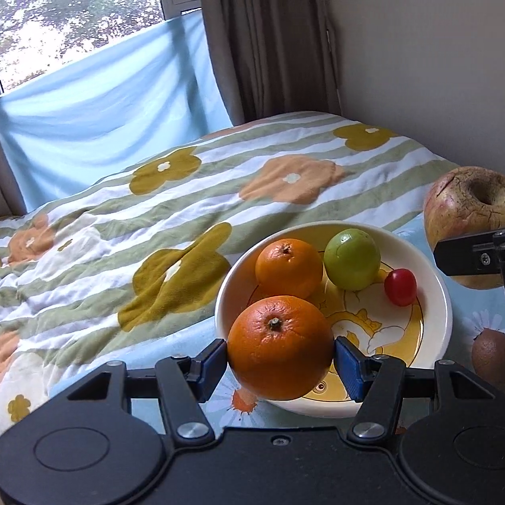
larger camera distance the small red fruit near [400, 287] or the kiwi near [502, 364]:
the small red fruit
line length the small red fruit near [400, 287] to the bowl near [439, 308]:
4.0cm
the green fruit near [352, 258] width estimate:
5.3cm
